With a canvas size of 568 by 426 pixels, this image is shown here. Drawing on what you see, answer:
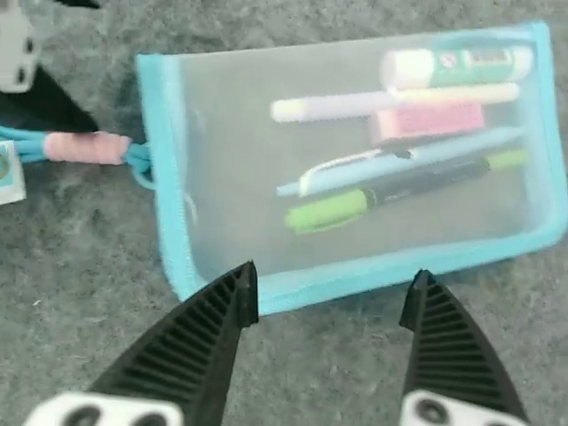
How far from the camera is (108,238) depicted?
0.623 ft

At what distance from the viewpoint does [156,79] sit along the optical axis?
18.2cm

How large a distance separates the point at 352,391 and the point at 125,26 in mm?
216

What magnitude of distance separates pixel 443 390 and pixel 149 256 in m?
0.148

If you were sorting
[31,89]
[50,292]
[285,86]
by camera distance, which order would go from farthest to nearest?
[285,86] → [50,292] → [31,89]

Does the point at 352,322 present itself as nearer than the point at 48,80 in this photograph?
No

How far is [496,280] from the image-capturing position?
219mm

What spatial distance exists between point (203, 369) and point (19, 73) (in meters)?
0.106

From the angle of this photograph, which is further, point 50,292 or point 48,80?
point 50,292

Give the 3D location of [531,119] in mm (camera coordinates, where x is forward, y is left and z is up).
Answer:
(231, -138, 54)

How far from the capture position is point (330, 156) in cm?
21.2

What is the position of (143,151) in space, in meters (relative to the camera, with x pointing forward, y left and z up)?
(0.189, 0.070, 0.029)

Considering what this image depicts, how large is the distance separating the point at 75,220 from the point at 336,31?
0.548ft

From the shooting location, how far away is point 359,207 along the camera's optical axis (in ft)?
0.691

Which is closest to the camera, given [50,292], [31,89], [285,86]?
[31,89]

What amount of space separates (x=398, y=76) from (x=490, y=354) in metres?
0.170

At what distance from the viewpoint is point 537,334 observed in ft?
0.718

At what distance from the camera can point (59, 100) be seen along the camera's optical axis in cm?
15.4

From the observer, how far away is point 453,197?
8.69 inches

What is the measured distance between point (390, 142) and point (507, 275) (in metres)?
0.097

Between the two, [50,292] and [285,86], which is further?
[285,86]

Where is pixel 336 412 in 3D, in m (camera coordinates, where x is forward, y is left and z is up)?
(0.197, -0.022, -0.097)

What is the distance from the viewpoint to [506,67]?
0.230 m
